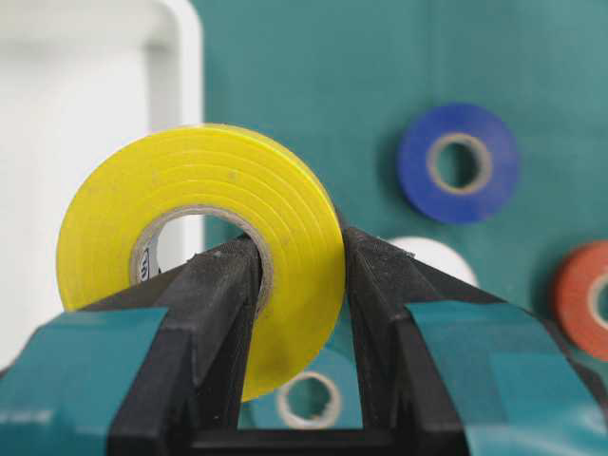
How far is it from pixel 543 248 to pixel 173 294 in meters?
0.346

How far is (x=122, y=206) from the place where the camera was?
15.0 centimetres

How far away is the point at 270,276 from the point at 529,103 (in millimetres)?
312

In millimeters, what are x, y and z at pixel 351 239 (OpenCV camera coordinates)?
(13, 4, 154)

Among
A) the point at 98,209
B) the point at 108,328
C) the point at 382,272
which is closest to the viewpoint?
the point at 108,328

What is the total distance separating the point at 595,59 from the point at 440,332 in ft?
1.261

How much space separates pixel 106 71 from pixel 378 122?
0.604 feet

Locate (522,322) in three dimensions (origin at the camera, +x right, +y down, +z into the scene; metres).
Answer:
(0.032, 0.014, 0.088)

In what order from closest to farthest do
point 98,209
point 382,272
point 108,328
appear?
point 108,328 < point 382,272 < point 98,209

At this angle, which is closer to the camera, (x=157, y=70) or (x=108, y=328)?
(x=108, y=328)

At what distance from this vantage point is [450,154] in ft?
1.325

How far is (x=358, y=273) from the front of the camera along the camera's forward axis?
0.437 ft

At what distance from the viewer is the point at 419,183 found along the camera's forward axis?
385 mm

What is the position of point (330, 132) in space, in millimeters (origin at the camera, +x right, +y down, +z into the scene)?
(20, -61, 406)

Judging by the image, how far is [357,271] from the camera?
0.444 feet

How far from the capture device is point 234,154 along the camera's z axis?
0.483ft

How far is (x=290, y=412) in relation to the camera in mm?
389

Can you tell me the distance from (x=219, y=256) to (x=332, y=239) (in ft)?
0.105

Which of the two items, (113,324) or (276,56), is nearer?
(113,324)

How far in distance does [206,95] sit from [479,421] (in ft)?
1.190

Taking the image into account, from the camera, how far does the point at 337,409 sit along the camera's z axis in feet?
1.253

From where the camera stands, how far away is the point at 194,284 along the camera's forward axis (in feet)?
0.376
